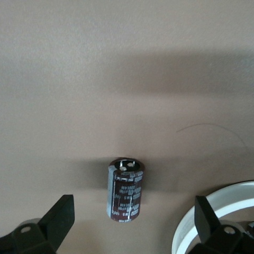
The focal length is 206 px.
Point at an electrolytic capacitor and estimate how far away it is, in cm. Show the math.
Position in the image: (125, 189)
Opposite edges: (122, 222), (127, 157)
Size in pixels = √((127 - 122)² + (222 - 157)²) = 65 px
Physical size ≈ 5.4 cm
Depth = focal length × physical size / size in pixels = 206 × 5.4 / 65 = 17.1 cm
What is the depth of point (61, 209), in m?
0.129
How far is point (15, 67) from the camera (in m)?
0.165
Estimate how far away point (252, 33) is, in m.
0.153
